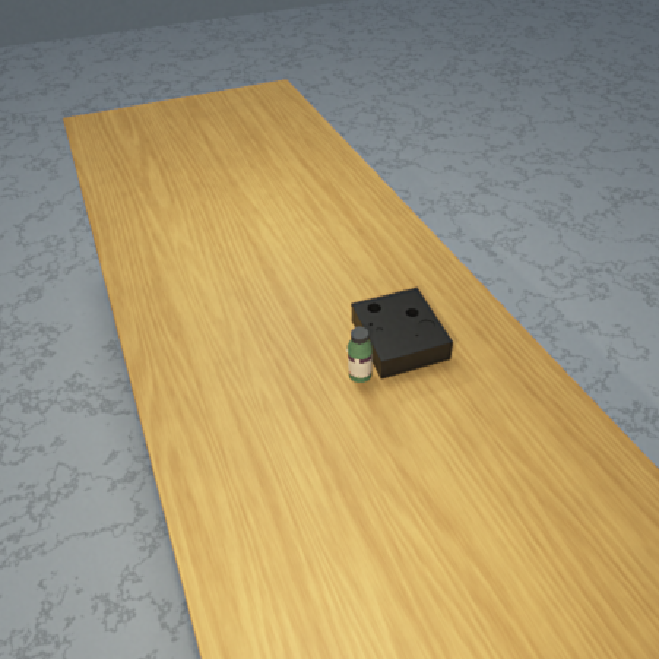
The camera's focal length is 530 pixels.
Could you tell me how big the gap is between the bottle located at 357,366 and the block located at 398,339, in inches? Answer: 0.4 inches
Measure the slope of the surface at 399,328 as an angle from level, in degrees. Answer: 0°
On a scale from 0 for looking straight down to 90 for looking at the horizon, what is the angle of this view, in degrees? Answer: 46°
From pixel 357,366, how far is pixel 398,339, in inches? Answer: 3.8 inches
